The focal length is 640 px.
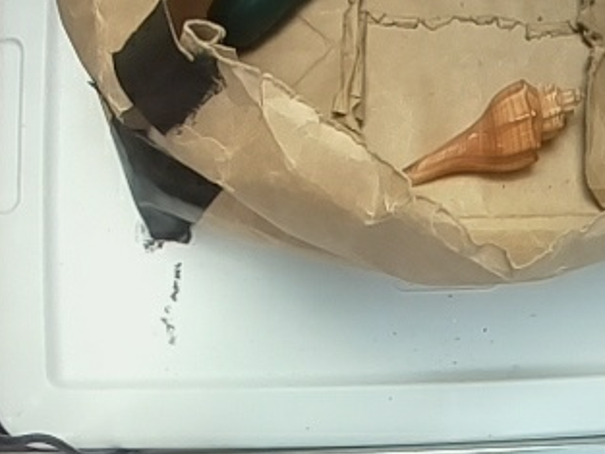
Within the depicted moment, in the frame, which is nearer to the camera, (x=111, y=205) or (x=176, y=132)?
(x=176, y=132)

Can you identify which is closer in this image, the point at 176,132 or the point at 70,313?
the point at 176,132

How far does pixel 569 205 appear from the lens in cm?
27.5

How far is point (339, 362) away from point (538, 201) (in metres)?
0.114

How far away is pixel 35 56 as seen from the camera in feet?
1.031

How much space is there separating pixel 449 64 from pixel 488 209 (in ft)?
0.227

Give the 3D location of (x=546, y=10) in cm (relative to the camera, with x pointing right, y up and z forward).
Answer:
(11.2, 10.1, 29.2)

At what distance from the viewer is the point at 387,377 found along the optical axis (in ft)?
0.898

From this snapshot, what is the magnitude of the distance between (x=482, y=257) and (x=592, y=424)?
149 mm

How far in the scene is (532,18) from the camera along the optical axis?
11.49 inches

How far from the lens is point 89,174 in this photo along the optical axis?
304 millimetres

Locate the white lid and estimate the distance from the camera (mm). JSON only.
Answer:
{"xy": [455, 348], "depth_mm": 272}

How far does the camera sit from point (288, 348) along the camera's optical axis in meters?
0.281

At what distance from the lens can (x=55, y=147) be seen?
1.010 ft

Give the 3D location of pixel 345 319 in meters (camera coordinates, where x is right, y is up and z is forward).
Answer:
(0.018, -0.040, 0.279)

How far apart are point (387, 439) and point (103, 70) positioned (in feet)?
0.602

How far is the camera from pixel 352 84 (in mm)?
292

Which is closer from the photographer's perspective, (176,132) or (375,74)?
(176,132)
